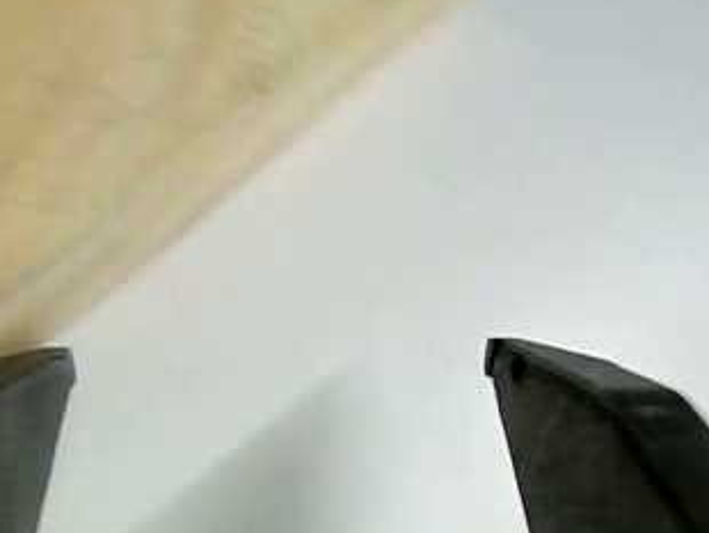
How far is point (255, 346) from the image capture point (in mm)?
119

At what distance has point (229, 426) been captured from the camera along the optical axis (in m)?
0.110

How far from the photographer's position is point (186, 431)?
106mm

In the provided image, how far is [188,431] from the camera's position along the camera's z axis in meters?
0.107

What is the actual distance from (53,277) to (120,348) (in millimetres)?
19

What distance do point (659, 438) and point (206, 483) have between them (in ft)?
0.215

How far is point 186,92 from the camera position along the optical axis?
4.54 inches

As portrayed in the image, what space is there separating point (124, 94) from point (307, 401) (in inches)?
2.31

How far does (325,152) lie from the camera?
0.496 feet

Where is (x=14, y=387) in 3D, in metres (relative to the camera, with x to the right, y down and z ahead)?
(-0.036, 0.013, 0.072)

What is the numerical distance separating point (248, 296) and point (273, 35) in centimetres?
5.2

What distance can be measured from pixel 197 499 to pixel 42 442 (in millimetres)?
30

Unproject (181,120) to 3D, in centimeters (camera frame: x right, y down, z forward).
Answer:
(-2.8, -2.4, 11.2)

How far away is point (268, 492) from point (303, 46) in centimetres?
8.4

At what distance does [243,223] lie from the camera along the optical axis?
13.1 centimetres

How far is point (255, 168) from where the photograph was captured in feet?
0.446

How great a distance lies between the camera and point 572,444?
0.080 meters

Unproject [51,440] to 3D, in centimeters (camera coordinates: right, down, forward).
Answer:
(-3.8, 2.2, 8.3)
